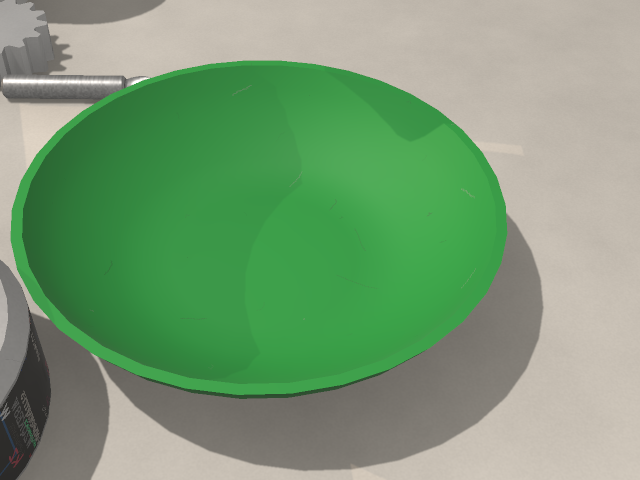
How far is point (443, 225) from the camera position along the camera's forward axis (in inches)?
9.91

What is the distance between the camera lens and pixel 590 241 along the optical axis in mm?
270

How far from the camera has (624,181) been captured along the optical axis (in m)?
0.293

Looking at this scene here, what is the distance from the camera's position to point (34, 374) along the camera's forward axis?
19.9 cm

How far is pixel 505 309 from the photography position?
0.248 meters

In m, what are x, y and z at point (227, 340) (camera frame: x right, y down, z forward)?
(-0.026, 0.028, 0.231)

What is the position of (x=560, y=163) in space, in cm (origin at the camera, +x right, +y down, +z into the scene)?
(8.7, -2.8, 29.9)

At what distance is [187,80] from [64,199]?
0.061 m

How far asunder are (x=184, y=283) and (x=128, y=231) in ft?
0.089

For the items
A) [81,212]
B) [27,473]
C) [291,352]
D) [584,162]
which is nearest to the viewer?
[27,473]

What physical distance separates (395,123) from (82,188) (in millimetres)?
103

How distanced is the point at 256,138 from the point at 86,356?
0.097m

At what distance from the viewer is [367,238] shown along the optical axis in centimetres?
26.2

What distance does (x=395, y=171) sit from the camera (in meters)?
0.272

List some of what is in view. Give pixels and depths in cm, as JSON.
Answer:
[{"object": "bowl", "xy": [258, 228], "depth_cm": 26.3}]

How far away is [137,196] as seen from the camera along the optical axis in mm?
265

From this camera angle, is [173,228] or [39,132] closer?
[173,228]

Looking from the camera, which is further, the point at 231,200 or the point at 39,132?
the point at 39,132
